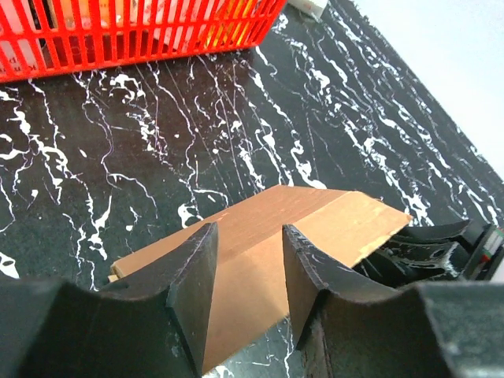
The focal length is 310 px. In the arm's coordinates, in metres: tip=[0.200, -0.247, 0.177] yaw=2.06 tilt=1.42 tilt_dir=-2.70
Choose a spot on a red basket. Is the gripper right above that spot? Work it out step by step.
Red basket: at (55, 37)
Going straight down, the gripper lands at: (230, 253)
Gap right in the image ≈ -0.169 m
Gap up in the image ≈ 0.219 m
Image right, in the arm's axes = (cos(yaw), sin(yaw)) = (cos(2.06), sin(2.06)) = (-0.470, 0.883)
Image up, in the arm's axes = (-sin(yaw), cos(yaw)) = (-0.883, -0.470)
Move = gap right * image right + gap up * image up = -0.169 * (-0.470, 0.883) + 0.219 * (-0.883, -0.470) = (-0.114, -0.252) m
Target = tip + move = (0.200, -0.247) + (-0.114, -0.252) = (0.086, -0.499) m
Distance to move = sqrt((-0.114)^2 + (-0.252)^2) = 0.277 m
Lined up (within 0.02 m)? 0.277 >= 0.02, so no
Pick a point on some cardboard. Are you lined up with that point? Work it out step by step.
Cardboard: at (347, 224)
Going straight down, the gripper lands at: (230, 253)
Gap right in the image ≈ 0.079 m
Gap up in the image ≈ 0.028 m
Image right, in the arm's axes = (cos(yaw), sin(yaw)) = (cos(2.06), sin(2.06)) = (-0.470, 0.883)
Image up, in the arm's axes = (-sin(yaw), cos(yaw)) = (-0.883, -0.470)
Move = gap right * image right + gap up * image up = 0.079 * (-0.470, 0.883) + 0.028 * (-0.883, -0.470) = (-0.062, 0.057) m
Target = tip + move = (0.200, -0.247) + (-0.062, 0.057) = (0.138, -0.190) m
Distance to move = sqrt((-0.062)^2 + 0.057^2) = 0.084 m
Lined up (within 0.02 m)? 0.084 >= 0.02, so no
